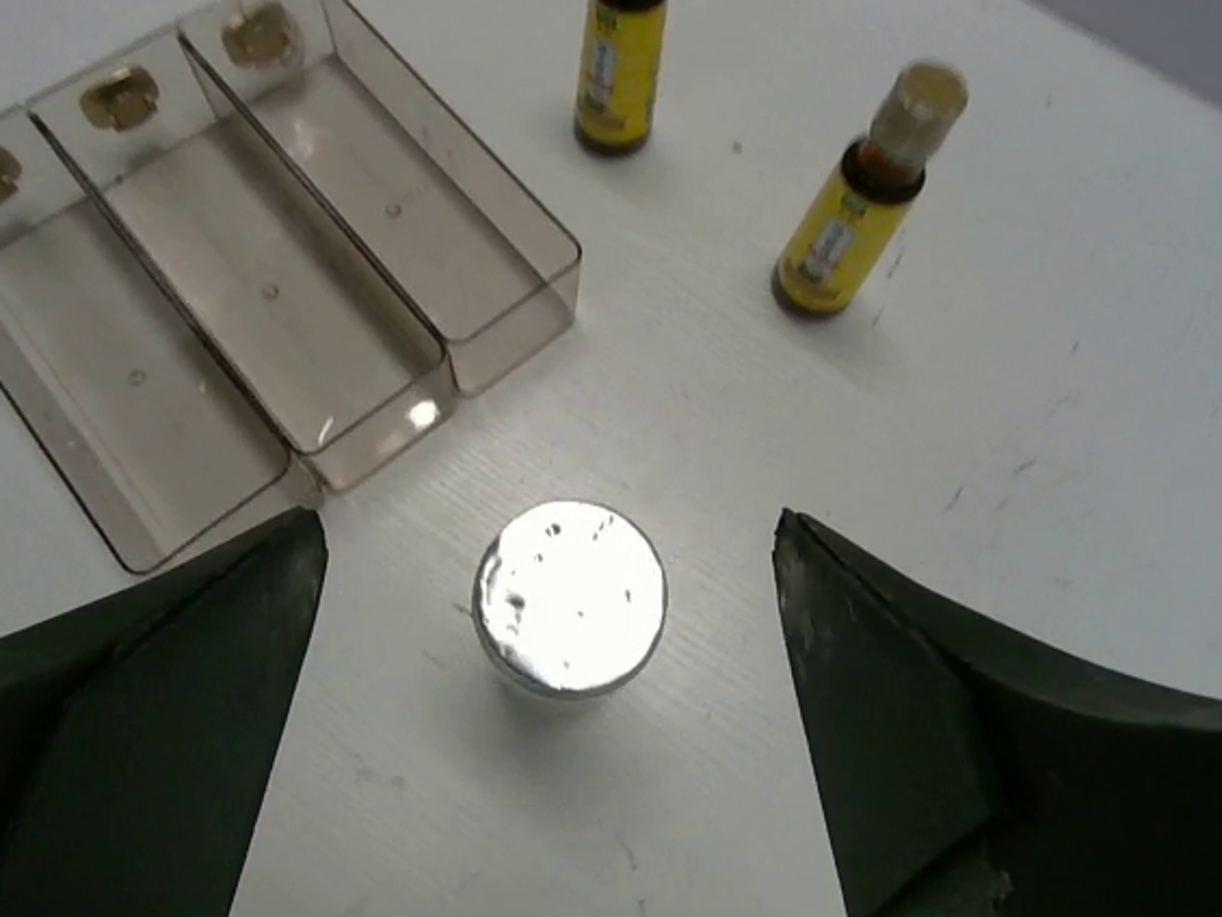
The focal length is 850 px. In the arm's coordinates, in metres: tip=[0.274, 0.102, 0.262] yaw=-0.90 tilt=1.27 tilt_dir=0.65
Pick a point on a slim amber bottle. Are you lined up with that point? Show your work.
Slim amber bottle: pixel (840, 238)
Spot straight below the gripper: (542, 625)
Gap right in the image: about 0.133 m
Gap up in the image: about 0.187 m
Image right, in the arm's axes = (cos(yaw), sin(yaw)) = (cos(-0.90), sin(-0.90)) = (0.622, -0.783)
Image up, in the arm's axes = (-sin(yaw), cos(yaw)) = (0.783, 0.622)
Move = gap right * image right + gap up * image up = 0.133 * (0.622, -0.783) + 0.187 * (0.783, 0.622) = (0.229, 0.012) m
Goal = tip + move = (0.274, 0.102) + (0.229, 0.012) = (0.503, 0.114) m
Distance to move = sqrt(0.229^2 + 0.012^2) = 0.229 m
Lined up (within 0.02 m)? 0.229 >= 0.02, so no
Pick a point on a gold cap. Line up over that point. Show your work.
Gold cap: pixel (926, 98)
Spot straight below the gripper: (542, 625)
Gap right in the image: about 0.140 m
Gap up in the image: about 0.195 m
Image right, in the arm's axes = (cos(yaw), sin(yaw)) = (cos(-0.90), sin(-0.90)) = (0.622, -0.783)
Image up, in the arm's axes = (-sin(yaw), cos(yaw)) = (0.783, 0.622)
Move = gap right * image right + gap up * image up = 0.140 * (0.622, -0.783) + 0.195 * (0.783, 0.622) = (0.240, 0.012) m
Goal = tip + move = (0.274, 0.102) + (0.240, 0.012) = (0.514, 0.114) m
Distance to move = sqrt(0.240^2 + 0.012^2) = 0.240 m
Lined up before the move (within 0.02 m)? 0.240 >= 0.02, so no
